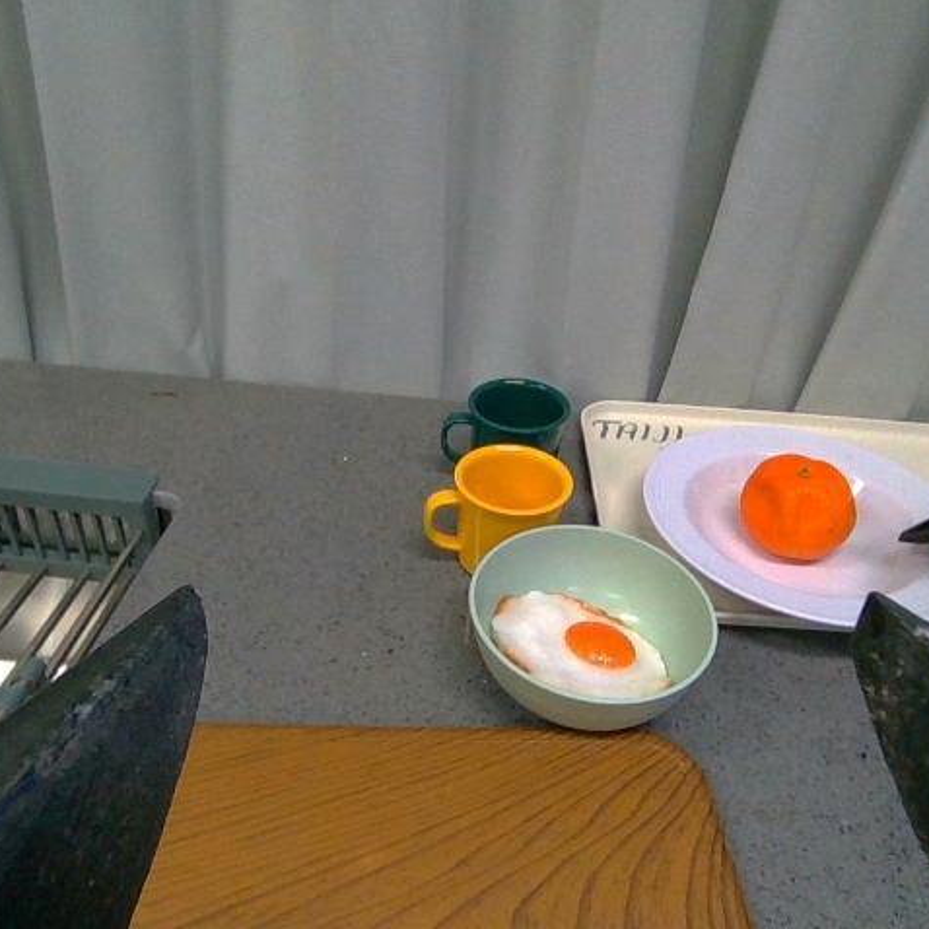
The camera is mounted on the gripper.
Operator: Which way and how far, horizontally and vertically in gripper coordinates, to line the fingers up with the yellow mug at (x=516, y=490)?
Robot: It's 34 mm to the right and 209 mm down.
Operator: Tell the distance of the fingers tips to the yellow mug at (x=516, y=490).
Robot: That's about 431 mm.
